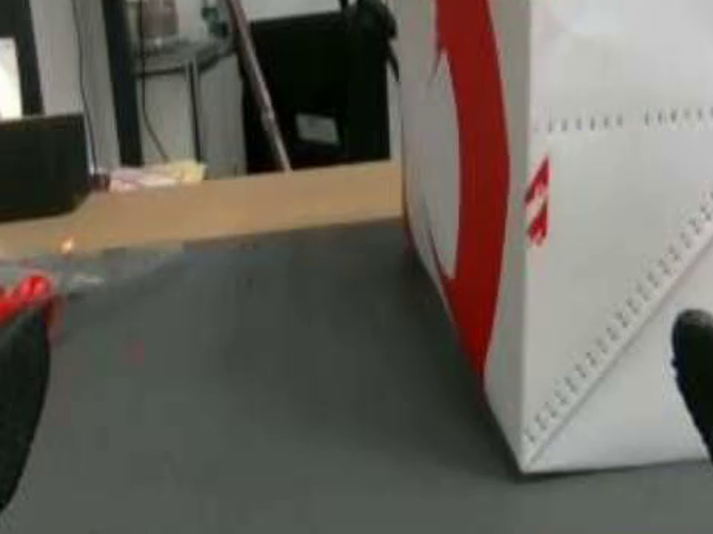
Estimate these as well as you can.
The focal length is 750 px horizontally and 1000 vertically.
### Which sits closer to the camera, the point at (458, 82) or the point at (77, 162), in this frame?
The point at (458, 82)

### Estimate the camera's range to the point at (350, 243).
About 54.5 centimetres

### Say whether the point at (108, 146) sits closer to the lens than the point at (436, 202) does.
No

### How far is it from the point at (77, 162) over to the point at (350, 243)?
About 40.1 centimetres

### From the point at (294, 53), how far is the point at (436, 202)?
About 251.0 centimetres

